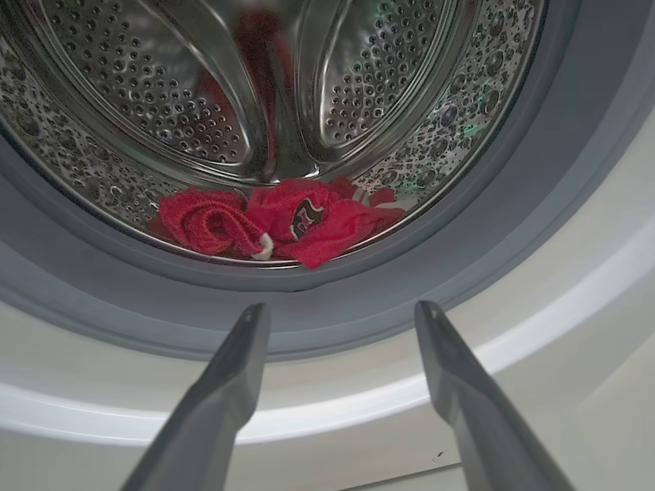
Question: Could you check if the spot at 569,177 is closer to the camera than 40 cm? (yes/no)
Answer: Yes

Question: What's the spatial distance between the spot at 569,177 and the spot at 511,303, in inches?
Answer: Approx. 3.6 in

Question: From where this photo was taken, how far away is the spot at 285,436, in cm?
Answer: Approx. 25.6 cm

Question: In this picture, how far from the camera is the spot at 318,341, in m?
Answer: Approx. 0.215 m

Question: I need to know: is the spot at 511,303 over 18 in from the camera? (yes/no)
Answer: No

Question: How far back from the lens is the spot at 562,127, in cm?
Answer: Approx. 17.0 cm

